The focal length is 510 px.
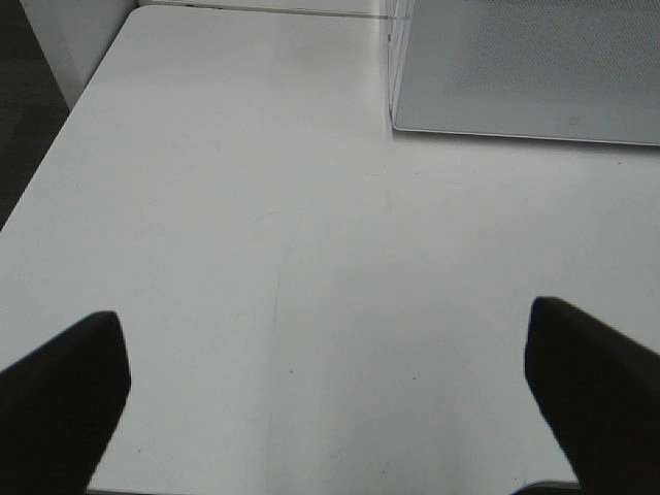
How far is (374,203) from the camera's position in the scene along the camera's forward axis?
19.27 inches

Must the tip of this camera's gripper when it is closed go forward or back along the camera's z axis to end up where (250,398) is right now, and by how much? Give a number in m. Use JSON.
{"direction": "forward", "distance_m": 0.248}

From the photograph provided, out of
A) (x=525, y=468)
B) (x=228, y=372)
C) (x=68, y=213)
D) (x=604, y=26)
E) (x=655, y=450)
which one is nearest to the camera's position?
(x=655, y=450)

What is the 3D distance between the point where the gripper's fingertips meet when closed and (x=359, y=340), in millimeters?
286

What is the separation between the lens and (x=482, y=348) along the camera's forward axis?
1.304 feet

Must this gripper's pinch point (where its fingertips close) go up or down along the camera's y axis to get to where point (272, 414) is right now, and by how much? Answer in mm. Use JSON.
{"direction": "down", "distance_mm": 102}

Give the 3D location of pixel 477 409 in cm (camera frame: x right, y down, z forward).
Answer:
(10.7, 13.3, 36.7)

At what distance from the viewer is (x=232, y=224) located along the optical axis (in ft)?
1.54

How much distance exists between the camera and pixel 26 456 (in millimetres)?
84

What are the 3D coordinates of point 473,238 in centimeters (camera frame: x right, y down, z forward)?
(13.3, 1.3, 46.5)

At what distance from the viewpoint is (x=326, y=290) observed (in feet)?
1.40

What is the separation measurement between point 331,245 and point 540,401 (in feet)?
1.13

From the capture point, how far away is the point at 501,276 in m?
0.44

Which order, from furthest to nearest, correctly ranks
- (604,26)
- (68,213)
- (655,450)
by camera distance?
(68,213)
(604,26)
(655,450)

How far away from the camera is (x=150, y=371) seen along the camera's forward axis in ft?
1.25

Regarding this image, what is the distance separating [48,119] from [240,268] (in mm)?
1448

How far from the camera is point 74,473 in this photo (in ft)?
0.32

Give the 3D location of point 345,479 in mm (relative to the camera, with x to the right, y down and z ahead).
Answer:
(12, 167, 337)

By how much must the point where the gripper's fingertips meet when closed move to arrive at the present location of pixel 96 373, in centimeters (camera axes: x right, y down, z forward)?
(-4.8, -0.1, -1.4)

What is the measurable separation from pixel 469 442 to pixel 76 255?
1.149 ft

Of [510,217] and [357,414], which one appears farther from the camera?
[510,217]

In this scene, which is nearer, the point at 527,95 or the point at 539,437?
the point at 539,437

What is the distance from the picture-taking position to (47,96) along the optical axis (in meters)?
1.67

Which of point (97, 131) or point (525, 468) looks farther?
point (97, 131)

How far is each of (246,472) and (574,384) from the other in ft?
0.95

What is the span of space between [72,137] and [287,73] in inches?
9.83

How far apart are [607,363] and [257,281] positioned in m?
0.36
